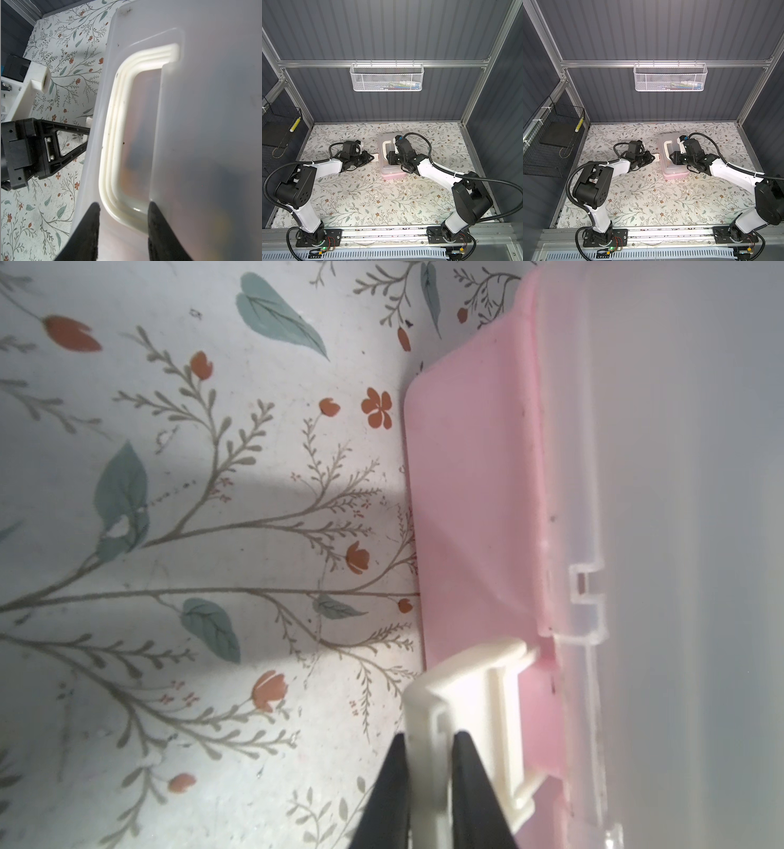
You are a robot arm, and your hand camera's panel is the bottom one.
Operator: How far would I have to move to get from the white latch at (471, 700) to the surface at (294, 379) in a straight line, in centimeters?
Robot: 11.6 centimeters.
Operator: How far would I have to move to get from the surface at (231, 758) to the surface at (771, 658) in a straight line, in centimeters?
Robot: 14.6 centimeters.
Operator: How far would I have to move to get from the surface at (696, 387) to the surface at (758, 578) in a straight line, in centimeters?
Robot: 4.3 centimeters.
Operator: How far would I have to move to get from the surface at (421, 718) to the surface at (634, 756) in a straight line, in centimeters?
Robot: 6.0 centimeters.
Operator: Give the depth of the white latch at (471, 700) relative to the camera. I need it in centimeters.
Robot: 9.1 centimeters.
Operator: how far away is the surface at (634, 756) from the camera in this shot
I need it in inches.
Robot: 3.5 inches.
